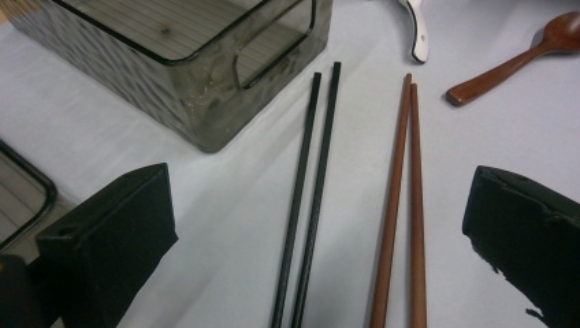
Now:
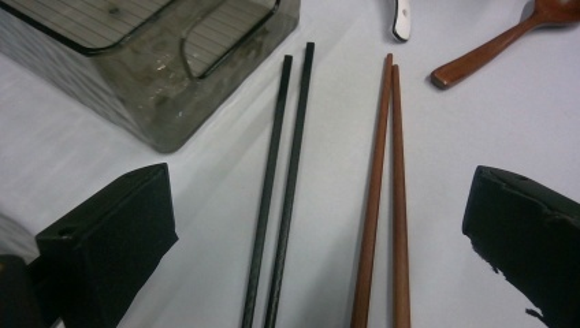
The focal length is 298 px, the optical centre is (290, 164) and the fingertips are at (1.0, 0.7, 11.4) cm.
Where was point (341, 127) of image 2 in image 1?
[364, 136]
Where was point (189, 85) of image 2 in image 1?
[235, 94]
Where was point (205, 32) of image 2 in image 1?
[246, 51]
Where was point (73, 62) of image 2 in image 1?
[148, 71]
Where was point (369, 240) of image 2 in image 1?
[389, 234]
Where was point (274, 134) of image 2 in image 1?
[304, 140]
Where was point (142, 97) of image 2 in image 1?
[200, 102]
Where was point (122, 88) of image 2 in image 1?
[186, 94]
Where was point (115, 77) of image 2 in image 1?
[182, 84]
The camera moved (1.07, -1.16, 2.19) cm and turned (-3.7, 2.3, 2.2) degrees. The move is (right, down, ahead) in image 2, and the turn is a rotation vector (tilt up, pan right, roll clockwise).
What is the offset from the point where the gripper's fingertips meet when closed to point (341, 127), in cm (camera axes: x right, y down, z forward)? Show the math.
Same point in image 1: (364, 136)
Lens distortion: small
With the camera's turn undone = (364, 136) rotated by (3.7, -2.3, -2.2) degrees = (350, 114)
Shift in y = 114 - 127 = -13 px
Pixels from centre = 114 - 164 = -50 px
Depth = (focal length × move down - pixels from centre × move ahead) / shift = (298 × (-1.16) - (-50) × 2.19) / (-13) = (-345.68 - (-109.5)) / (-13) = -236.18 / (-13) = 18.2 cm
Right of the camera = (x - centre x) × depth / focal length = (341 - 290) × 18.2 / 298 = 3.1 cm
Down from the camera = (y - centre y) × depth / focal length = (127 - 164) × 18.2 / 298 = -2.3 cm
From the fingertips = (right, down, depth) - fingertips = (3.1, -2.3, 18.2) - (1.0, 0.7, 11.4) = (2.1, -3.0, 6.8) cm
Would closing now pinch that exact spot? no
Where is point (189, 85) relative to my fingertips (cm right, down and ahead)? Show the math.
Same point in image 1: (235, 94)
Lens distortion: small
With the camera's turn undone = (235, 94) rotated by (3.7, -2.3, -2.2) degrees = (218, 75)
Shift in x = 218 - 189 = 29 px
Pixels from centre = 218 - 290 = -72 px
Depth = (focal length × move right - pixels from centre × move ahead) / shift = (298 × 1.07 - (-72) × 2.19) / 29 = (318.86 - (-157.68)) / 29 = 476.54 / 29 = 16.4 cm
Right of the camera = (x - centre x) × depth / focal length = (189 - 290) × 16.4 / 298 = -5.6 cm
Down from the camera = (y - centre y) × depth / focal length = (85 - 164) × 16.4 / 298 = -4.3 cm
From the fingertips = (right, down, depth) - fingertips = (-5.6, -4.3, 16.4) - (1.0, 0.7, 11.4) = (-6.6, -5.0, 5.0) cm
Would closing now pinch that exact spot? no
